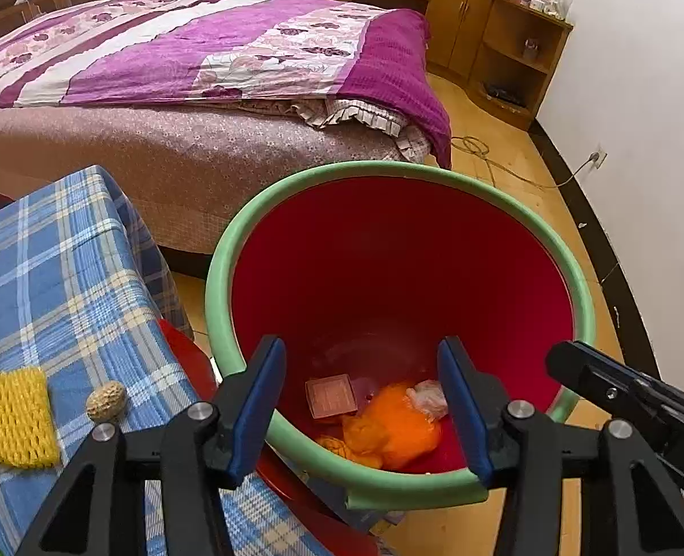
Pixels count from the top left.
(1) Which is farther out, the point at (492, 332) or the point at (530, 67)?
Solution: the point at (530, 67)
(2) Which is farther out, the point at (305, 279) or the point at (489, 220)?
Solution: the point at (305, 279)
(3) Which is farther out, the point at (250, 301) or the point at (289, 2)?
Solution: the point at (289, 2)
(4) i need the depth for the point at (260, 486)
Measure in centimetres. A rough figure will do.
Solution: 15 cm
